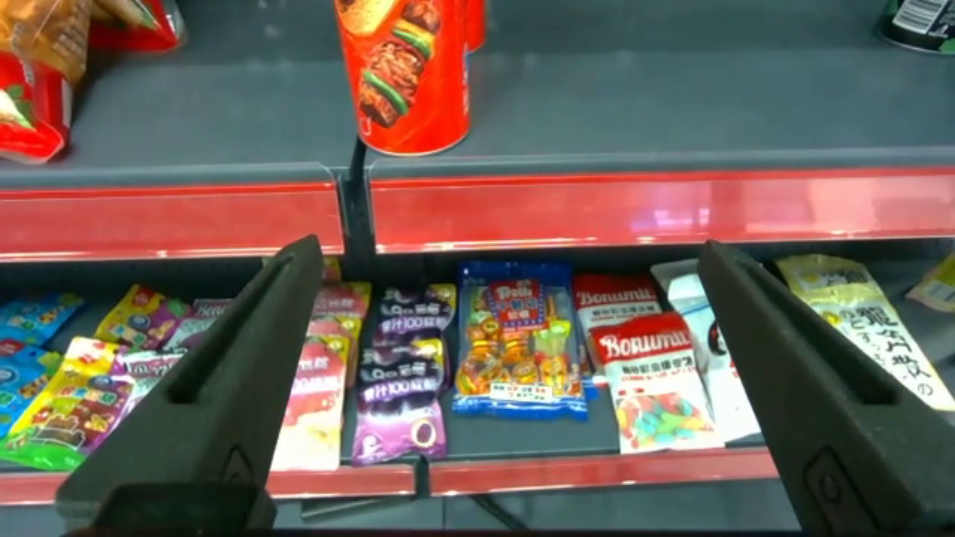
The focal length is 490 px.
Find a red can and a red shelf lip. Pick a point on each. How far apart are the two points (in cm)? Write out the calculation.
Red can: at (403, 35), depth ≈ 21.3 cm
Red shelf lip: at (833, 203), depth ≈ 25.5 cm
Gap across the image ≈ 23.0 cm
Depth gap = 25.5 − 21.3 = 4.2 cm
Total distance = √(gap across the image² + depth gap²) = √(23.0² + 4.2²) = 23.4 cm
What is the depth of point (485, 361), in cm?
59.3
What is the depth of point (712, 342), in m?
0.62
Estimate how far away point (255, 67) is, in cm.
33.0
